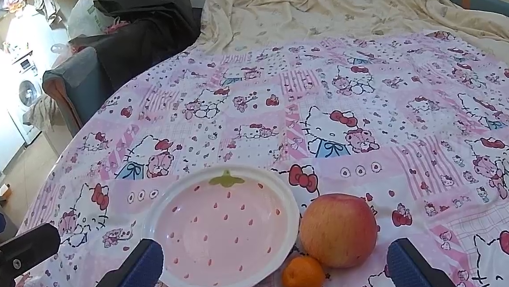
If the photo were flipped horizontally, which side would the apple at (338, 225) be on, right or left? Left.
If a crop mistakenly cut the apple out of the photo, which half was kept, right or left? Left.
